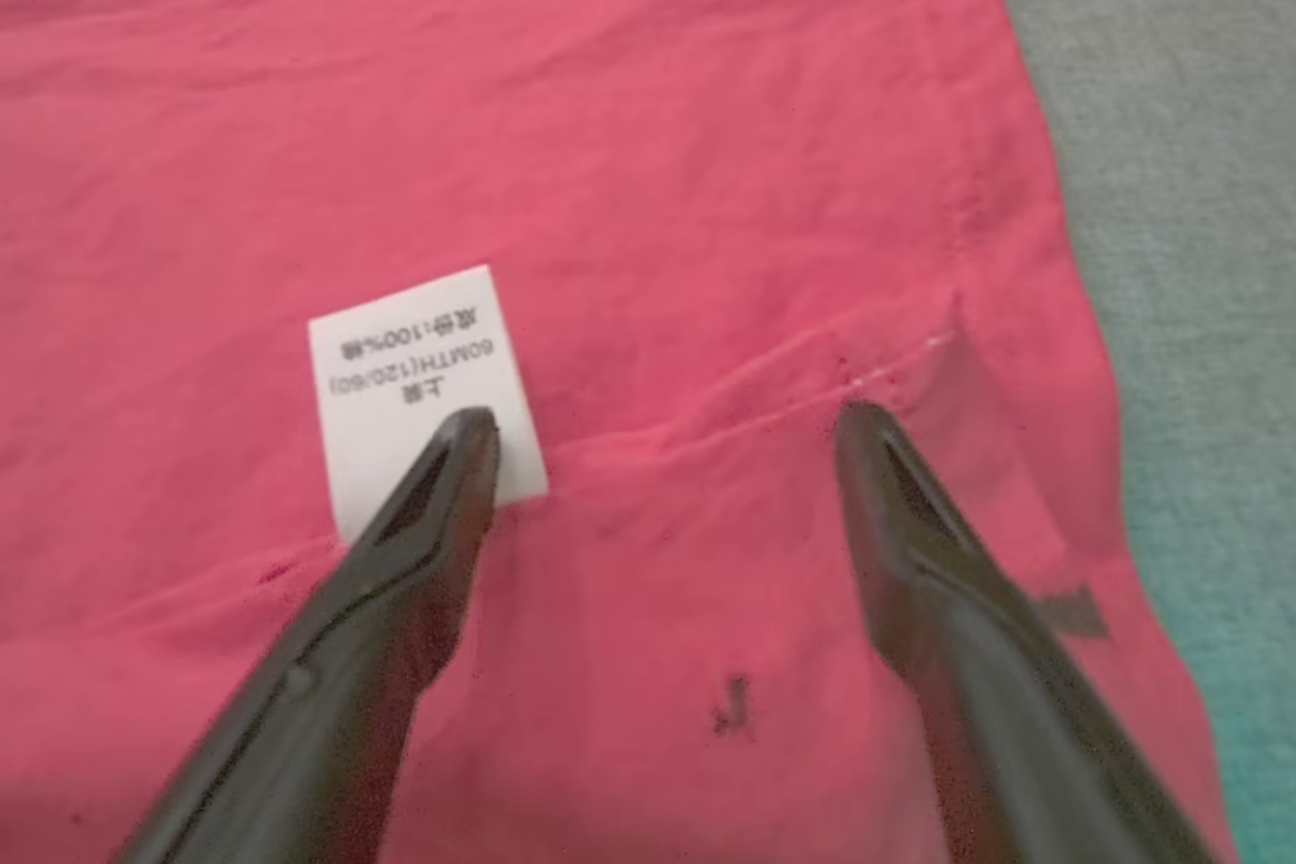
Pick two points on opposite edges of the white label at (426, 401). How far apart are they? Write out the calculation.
Actual span ~ 2.8 cm
Edges: (323, 427), (519, 378)
Span in the image = sqrt((519 - 323)**2 + (427 - 378)**2) = 202 px
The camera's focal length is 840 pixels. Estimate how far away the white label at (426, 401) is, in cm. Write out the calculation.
Depth = focal length * actual span / span in the image = 840 * 2.8 / 202 = 11.6 cm
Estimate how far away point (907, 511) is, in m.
0.087
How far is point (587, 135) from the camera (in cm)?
14.5
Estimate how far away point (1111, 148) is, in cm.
14.1
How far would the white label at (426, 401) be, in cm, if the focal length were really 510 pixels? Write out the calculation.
Depth = focal length * actual span / span in the image = 510 * 2.8 / 202 = 7.1 cm
